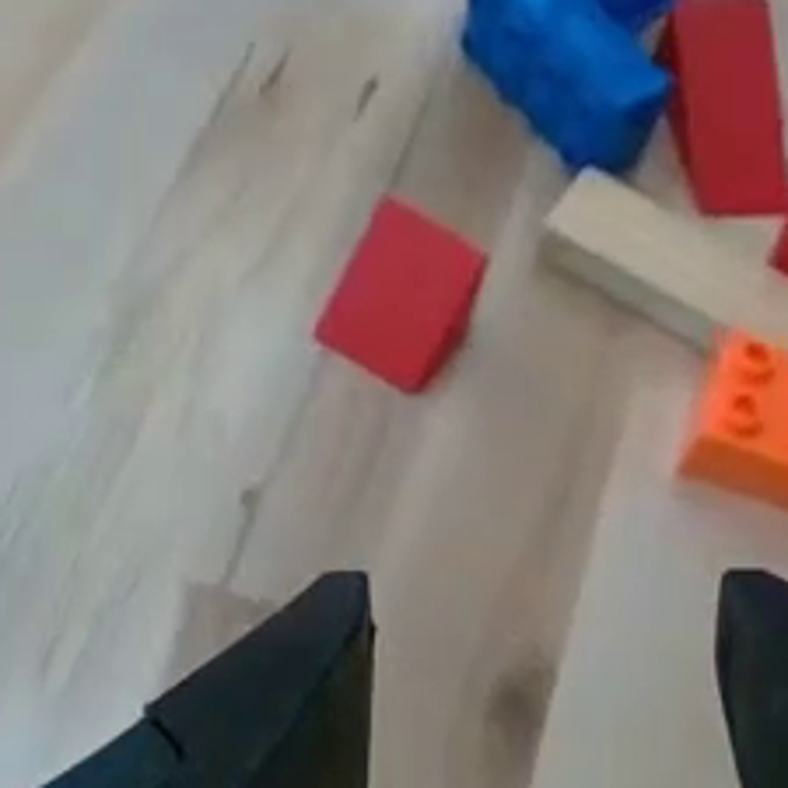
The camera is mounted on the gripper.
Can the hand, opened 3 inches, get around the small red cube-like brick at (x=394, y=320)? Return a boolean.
True
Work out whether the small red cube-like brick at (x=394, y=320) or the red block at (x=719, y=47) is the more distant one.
The red block
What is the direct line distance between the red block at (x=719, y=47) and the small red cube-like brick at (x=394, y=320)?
5.3 inches
